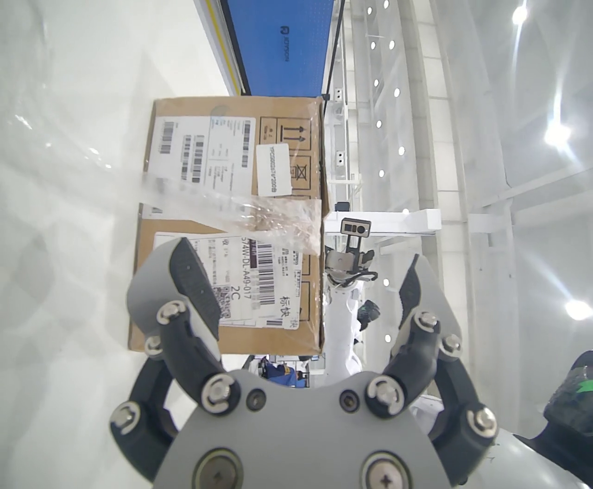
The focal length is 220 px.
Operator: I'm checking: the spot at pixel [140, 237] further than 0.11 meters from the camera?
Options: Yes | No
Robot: Yes
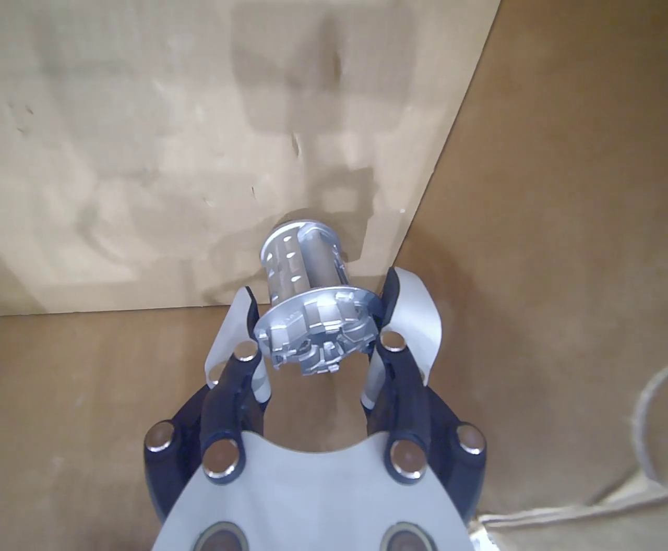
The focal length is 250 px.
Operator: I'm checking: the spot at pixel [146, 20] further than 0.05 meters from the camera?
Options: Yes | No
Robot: Yes
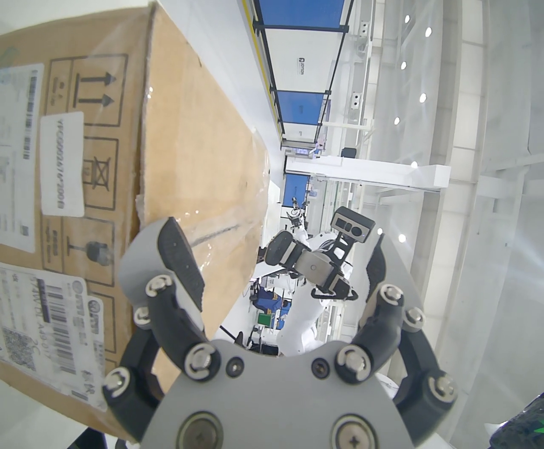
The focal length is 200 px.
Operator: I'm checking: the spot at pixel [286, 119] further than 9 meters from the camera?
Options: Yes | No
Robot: No
